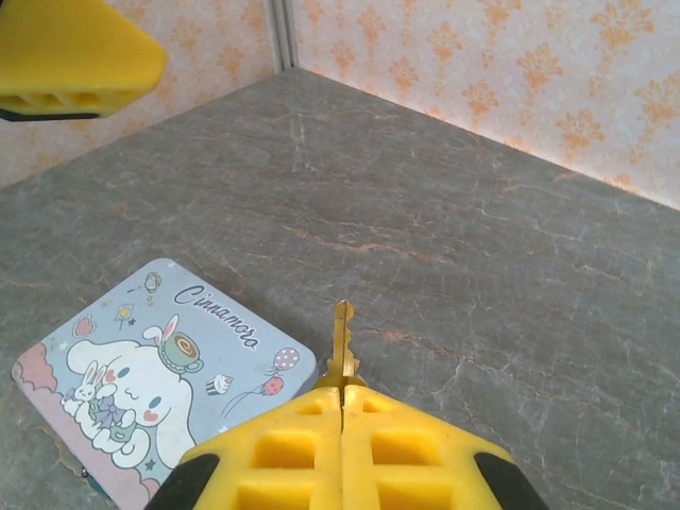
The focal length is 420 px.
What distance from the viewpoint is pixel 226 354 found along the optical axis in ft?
0.896

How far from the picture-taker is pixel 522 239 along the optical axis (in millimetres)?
441

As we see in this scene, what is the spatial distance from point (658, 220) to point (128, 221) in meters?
0.607

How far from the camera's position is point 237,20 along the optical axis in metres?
0.751

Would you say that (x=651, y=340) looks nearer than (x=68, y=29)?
No

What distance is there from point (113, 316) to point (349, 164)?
1.157 feet

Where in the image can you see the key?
(343, 338)

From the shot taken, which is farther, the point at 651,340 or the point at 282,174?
the point at 282,174

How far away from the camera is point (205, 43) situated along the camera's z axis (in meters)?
0.729

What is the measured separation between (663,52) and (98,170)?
2.297 ft

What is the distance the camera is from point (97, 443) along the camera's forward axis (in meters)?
0.236

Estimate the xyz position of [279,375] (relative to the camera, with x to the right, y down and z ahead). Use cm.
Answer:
(-4.0, 7.8, 26.1)

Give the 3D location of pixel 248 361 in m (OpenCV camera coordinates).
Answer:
(-0.062, 0.071, 0.268)

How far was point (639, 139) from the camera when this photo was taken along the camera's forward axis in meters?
0.478

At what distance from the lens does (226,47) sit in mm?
760

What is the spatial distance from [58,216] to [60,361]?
31.1 centimetres

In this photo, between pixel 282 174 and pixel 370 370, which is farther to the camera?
pixel 282 174

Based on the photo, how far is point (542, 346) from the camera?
34.9 centimetres
